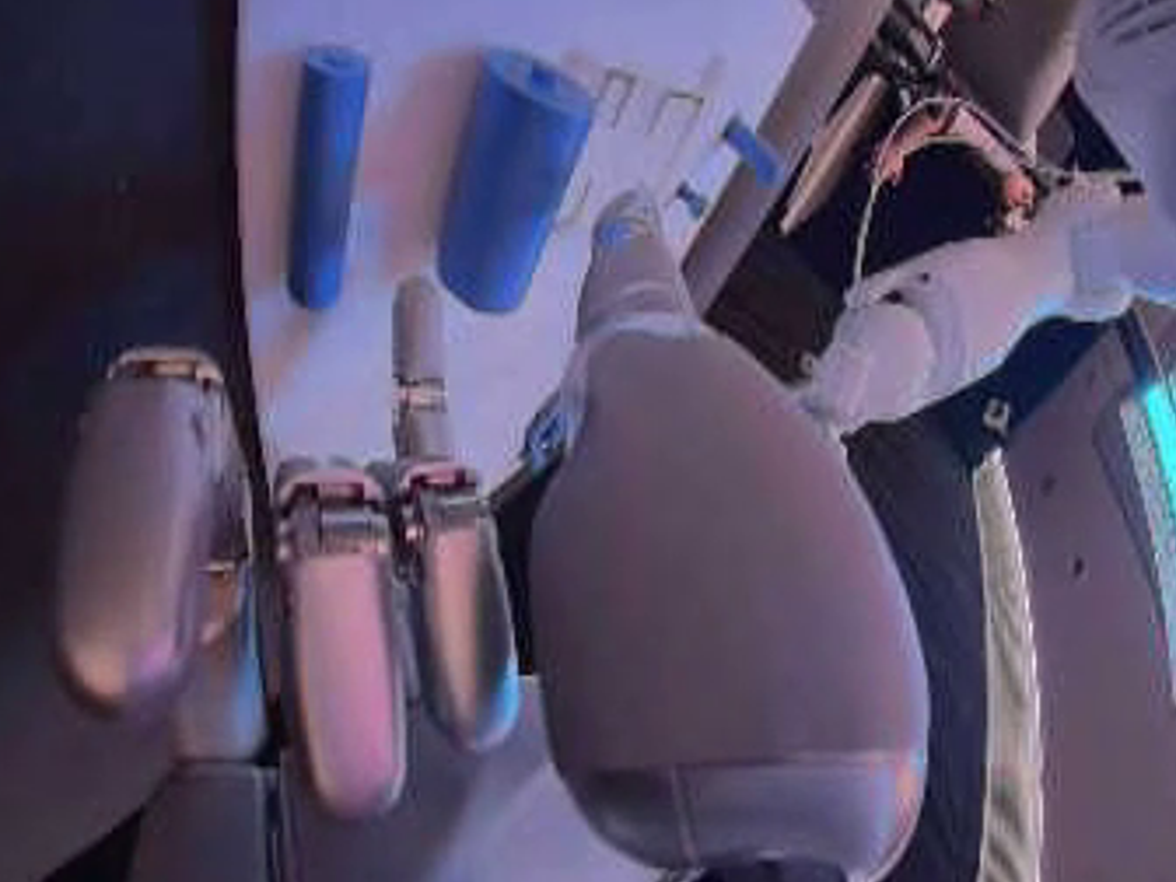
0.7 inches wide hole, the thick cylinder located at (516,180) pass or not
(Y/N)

N.

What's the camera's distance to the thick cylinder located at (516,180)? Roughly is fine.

The camera is 12 centimeters from the thick cylinder located at (516,180).

